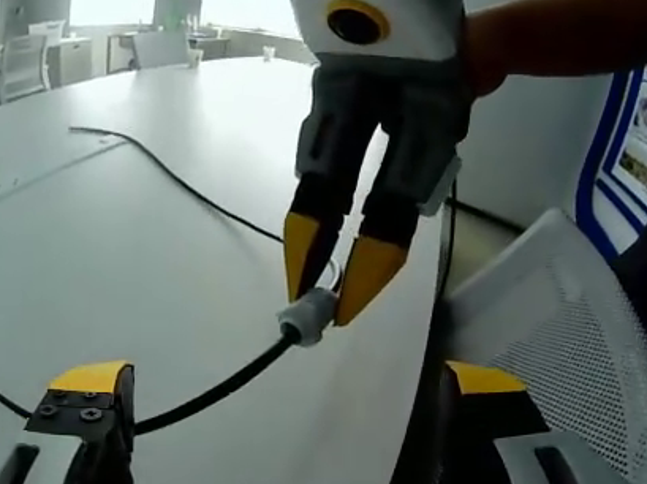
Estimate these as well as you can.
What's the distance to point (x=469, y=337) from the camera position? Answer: Point (x=469, y=337) sits about 33.0 centimeters away.
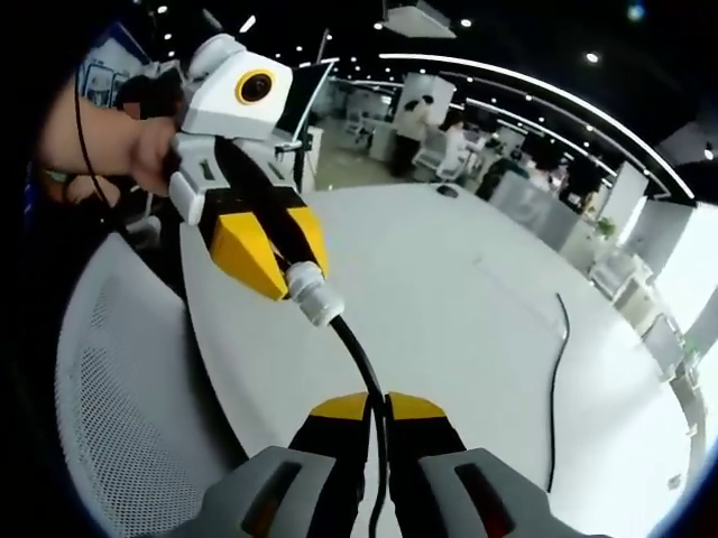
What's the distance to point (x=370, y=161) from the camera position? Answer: Point (x=370, y=161) sits about 366.0 centimeters away.
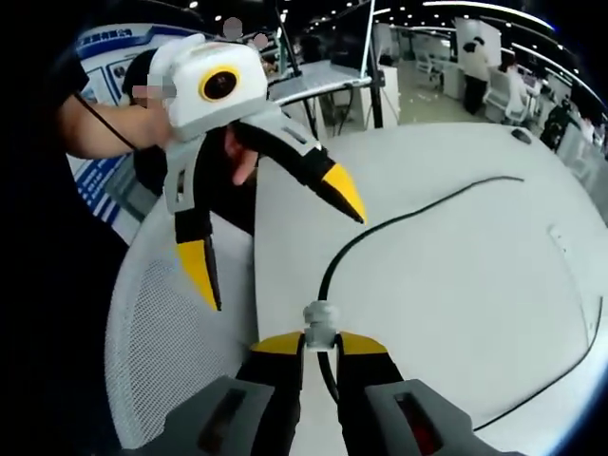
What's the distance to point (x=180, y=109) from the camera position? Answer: Point (x=180, y=109) sits about 9.0 centimeters away.
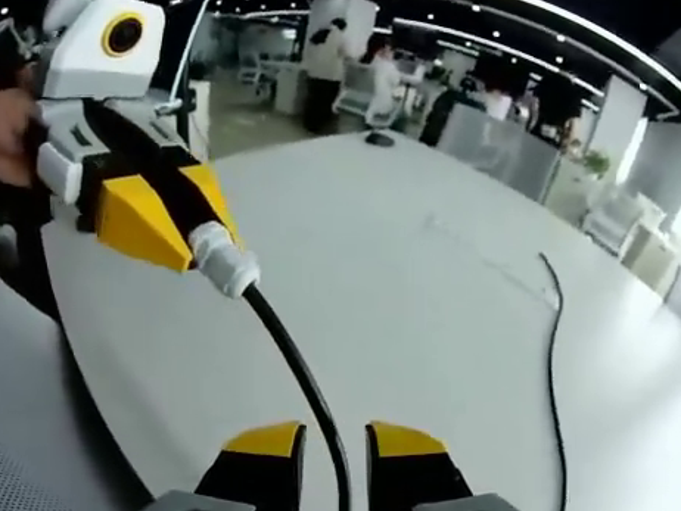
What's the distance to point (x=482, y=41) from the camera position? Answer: Point (x=482, y=41) sits about 387.1 centimeters away.
